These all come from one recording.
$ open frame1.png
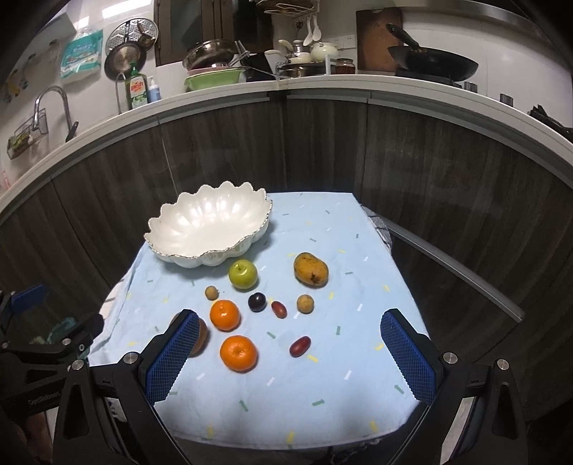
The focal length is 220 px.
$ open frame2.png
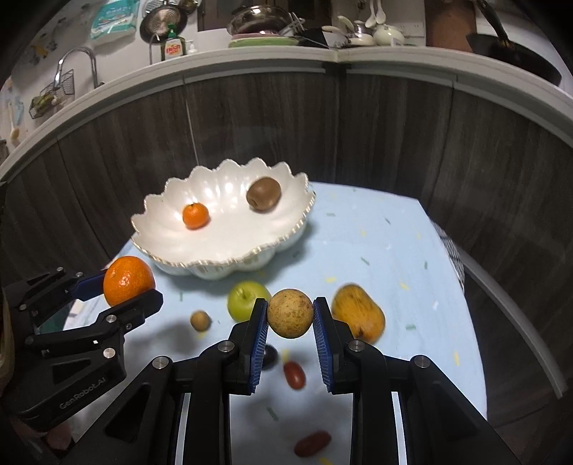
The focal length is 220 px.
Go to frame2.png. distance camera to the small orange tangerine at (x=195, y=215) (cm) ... 33.3
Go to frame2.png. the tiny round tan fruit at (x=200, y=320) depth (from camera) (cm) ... 21.7
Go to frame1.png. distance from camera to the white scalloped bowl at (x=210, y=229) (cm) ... 49.9
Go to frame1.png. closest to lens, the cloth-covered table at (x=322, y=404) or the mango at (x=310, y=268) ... cloth-covered table
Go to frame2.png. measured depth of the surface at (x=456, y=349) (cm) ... 17.5
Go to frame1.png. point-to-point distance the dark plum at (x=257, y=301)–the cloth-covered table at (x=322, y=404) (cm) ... 17.4
